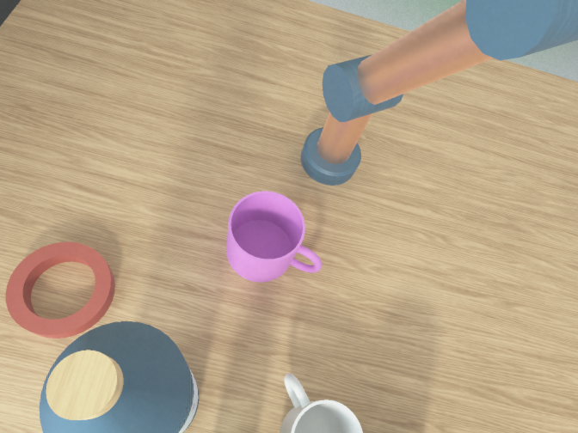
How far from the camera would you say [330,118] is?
0.540 metres

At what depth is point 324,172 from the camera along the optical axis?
0.599 m

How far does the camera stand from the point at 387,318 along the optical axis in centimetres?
55.5

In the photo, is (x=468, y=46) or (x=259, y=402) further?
(x=259, y=402)

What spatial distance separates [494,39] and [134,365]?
0.308m

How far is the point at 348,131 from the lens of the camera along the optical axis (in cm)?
53.6

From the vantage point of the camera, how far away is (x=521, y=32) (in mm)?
262

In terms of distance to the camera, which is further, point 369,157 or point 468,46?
point 369,157

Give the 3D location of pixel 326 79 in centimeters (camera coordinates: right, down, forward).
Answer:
(4.5, -16.5, 49.5)

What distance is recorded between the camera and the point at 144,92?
0.645m

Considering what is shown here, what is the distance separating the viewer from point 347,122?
20.47 inches

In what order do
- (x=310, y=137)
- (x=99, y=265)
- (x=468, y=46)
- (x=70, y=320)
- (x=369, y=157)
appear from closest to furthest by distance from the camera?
(x=468, y=46) < (x=70, y=320) < (x=99, y=265) < (x=310, y=137) < (x=369, y=157)

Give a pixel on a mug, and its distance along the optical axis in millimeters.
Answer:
(317, 414), 486 millimeters

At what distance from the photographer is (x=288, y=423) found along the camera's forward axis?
442 millimetres

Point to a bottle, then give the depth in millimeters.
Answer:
[120,386], 204 millimeters

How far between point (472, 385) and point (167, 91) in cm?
61.2

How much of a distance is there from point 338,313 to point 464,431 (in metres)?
0.210

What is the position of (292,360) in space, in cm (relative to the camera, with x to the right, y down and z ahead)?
(0.5, 17.9, 51.2)

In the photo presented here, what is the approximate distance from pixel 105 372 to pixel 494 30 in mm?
313
